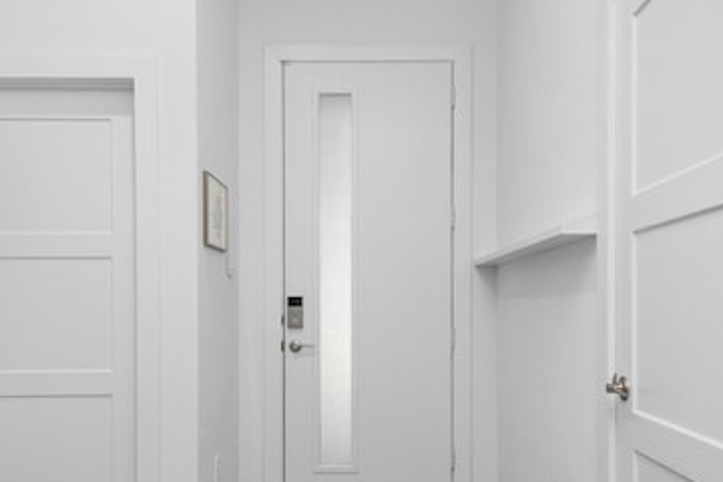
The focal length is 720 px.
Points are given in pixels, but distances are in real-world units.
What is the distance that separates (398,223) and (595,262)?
1701mm

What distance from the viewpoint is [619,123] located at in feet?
6.18

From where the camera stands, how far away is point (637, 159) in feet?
5.82

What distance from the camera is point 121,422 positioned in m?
2.76

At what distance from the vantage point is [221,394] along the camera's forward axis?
314 cm

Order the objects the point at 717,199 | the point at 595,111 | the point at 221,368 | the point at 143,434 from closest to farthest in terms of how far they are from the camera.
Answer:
the point at 717,199, the point at 595,111, the point at 143,434, the point at 221,368

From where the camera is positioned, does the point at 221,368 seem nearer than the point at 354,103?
Yes

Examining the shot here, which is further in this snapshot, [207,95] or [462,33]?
[462,33]

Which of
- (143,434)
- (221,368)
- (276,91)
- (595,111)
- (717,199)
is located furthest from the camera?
(276,91)

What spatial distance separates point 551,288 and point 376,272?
1264 millimetres

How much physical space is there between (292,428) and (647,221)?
2379mm

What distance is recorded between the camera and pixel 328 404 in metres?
3.62

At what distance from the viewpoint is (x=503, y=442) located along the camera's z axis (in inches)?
133

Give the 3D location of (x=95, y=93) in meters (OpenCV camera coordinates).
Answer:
(-1.03, -0.56, 2.86)

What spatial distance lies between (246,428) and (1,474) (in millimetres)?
1162

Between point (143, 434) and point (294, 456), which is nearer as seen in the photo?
point (143, 434)

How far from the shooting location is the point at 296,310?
3630 mm

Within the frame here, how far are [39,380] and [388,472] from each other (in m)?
1.72

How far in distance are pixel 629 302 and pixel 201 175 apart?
1.70 metres

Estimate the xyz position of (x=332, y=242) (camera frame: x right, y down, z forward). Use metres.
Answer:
(-0.15, 0.01, 3.68)

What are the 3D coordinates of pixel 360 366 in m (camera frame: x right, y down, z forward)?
(0.00, 0.64, 3.60)

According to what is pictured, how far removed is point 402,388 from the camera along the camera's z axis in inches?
142

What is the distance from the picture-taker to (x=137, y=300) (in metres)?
2.72
